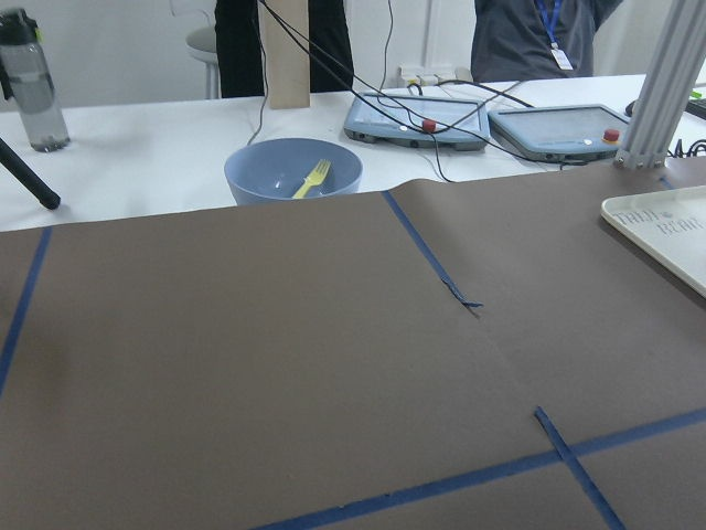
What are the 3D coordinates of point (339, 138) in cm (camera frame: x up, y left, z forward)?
(26.5, 3.0, 105.1)

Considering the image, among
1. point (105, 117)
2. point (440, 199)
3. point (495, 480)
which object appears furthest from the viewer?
point (105, 117)

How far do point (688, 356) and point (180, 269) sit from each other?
483 mm

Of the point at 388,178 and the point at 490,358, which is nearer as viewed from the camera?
the point at 490,358

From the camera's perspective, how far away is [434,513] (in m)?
0.329

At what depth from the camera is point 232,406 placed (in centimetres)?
39.0

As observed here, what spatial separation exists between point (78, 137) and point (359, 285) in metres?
0.782

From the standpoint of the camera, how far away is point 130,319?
46.2 cm

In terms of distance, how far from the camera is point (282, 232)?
0.584 metres

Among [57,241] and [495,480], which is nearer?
[495,480]

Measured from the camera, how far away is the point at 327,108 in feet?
3.863

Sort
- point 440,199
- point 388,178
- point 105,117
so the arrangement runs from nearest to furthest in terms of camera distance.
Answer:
1. point 440,199
2. point 388,178
3. point 105,117

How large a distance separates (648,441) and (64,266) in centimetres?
54.5

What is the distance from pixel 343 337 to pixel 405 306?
73 mm

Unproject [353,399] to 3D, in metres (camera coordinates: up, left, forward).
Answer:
(-0.102, 0.000, 0.400)

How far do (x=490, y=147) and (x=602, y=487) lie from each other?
2.658 feet

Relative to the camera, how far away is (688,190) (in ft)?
2.218

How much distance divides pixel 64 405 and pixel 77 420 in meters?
0.019

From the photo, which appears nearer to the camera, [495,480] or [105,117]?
[495,480]

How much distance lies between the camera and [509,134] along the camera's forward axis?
41.17 inches

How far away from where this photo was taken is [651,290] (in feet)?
1.712

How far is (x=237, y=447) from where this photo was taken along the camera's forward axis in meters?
0.362

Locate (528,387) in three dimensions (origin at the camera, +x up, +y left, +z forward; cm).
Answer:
(-9.6, -14.2, 41.6)
